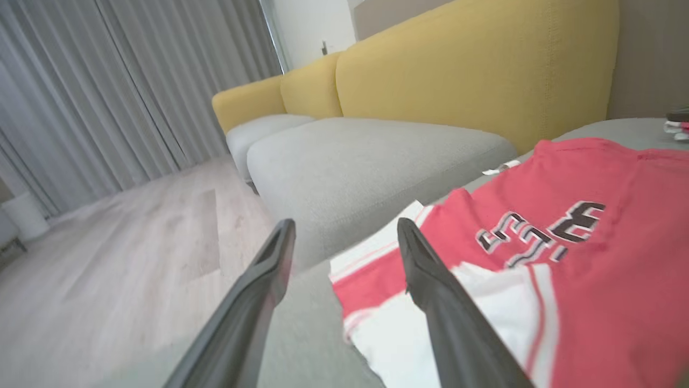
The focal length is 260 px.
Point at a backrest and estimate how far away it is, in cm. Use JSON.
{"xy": [496, 66], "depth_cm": 62.8}
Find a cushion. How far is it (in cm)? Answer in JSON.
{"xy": [240, 143], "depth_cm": 156.0}
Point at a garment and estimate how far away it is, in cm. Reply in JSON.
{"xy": [579, 216], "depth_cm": 24.6}
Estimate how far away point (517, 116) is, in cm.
63.1
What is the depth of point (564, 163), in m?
0.341
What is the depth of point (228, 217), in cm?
144.1
